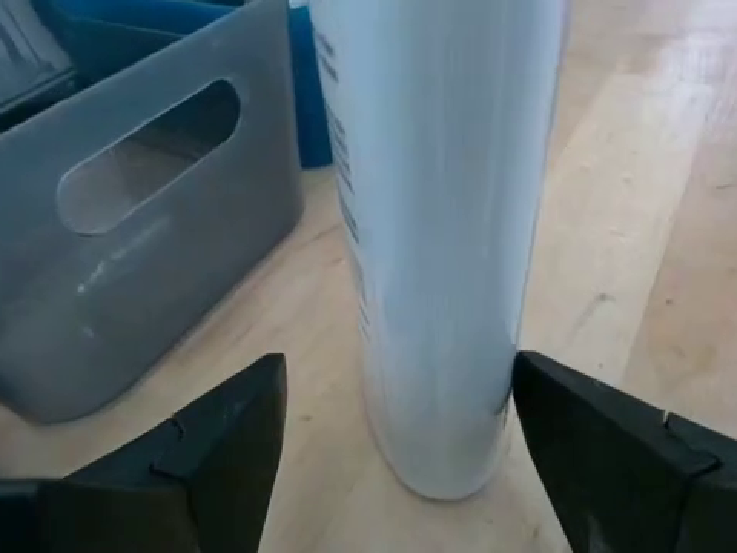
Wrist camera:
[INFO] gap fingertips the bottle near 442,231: 47 mm.
